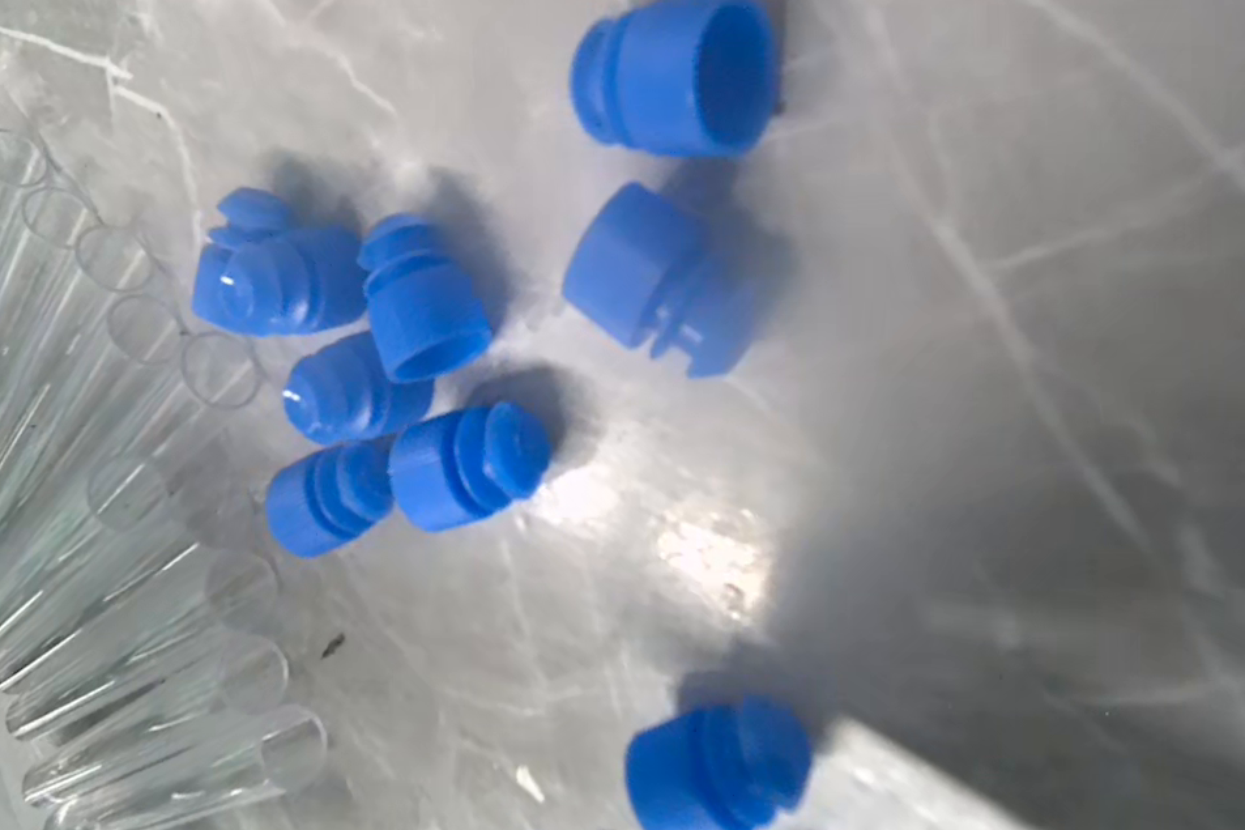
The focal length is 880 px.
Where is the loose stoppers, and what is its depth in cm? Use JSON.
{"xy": [383, 390], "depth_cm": 13.1}
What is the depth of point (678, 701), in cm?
12.1
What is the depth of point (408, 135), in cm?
13.0
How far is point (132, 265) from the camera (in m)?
0.186
